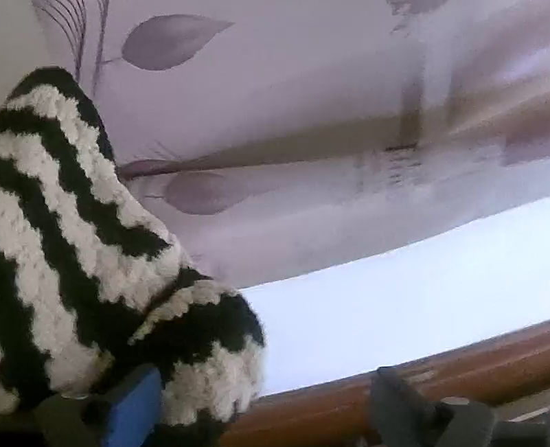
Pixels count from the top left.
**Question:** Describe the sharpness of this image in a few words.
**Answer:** Soft and slightly blurry.

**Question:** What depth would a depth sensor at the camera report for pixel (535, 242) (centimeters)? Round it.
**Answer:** About 79 cm from the camera.

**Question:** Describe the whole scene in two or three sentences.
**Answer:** A fuzzy black and white striped item sits at the left, in front of a pale curtain printed with leaves. Below the curtain is a bright white area bordered by a reddish-brown edge that looks like wood. Two dark, blurry gripper fingers show at the bottom of the view.

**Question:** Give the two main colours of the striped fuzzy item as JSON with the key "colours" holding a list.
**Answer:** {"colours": ["black", "white"]}

